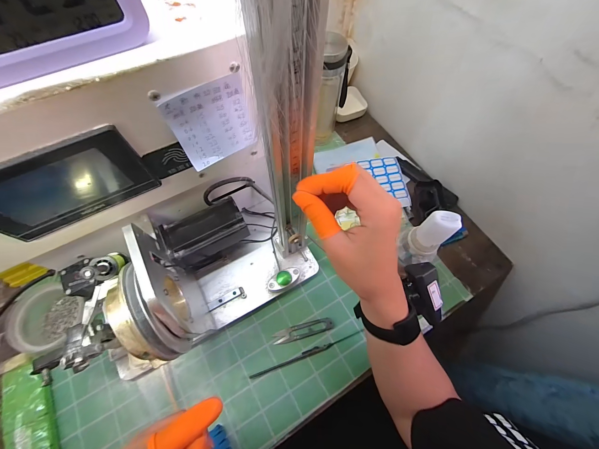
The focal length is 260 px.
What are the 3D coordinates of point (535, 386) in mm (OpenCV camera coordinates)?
(404, 277, 443)

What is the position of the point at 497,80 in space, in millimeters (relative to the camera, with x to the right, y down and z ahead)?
(287, -209, 375)

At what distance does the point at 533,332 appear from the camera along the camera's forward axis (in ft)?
1.61

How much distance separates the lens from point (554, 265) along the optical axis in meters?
0.40

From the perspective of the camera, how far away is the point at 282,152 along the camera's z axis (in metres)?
0.21

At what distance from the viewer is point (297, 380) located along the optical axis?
403mm

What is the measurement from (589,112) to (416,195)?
0.807 feet

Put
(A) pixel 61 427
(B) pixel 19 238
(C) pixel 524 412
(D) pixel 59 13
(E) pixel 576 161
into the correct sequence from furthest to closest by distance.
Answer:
1. (C) pixel 524 412
2. (A) pixel 61 427
3. (E) pixel 576 161
4. (B) pixel 19 238
5. (D) pixel 59 13

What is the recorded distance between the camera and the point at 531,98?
1.149 ft

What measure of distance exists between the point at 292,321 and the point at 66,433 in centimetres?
36.2

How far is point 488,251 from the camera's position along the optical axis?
49.4cm

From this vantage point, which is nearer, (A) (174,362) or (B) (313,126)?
(B) (313,126)

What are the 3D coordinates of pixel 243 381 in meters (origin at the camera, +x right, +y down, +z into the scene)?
(-0.086, 0.243, 0.400)

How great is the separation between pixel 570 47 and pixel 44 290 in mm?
786

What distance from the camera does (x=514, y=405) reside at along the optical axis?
1.504 feet

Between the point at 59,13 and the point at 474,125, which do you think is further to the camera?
the point at 474,125

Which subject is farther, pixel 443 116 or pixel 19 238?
pixel 443 116

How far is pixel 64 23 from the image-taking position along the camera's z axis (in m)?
0.16

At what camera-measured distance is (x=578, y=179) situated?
0.34 m

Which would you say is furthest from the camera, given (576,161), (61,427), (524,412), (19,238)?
(524,412)

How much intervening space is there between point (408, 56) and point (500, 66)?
171 mm

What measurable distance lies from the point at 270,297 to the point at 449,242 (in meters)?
0.35

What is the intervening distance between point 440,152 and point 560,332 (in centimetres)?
37.9
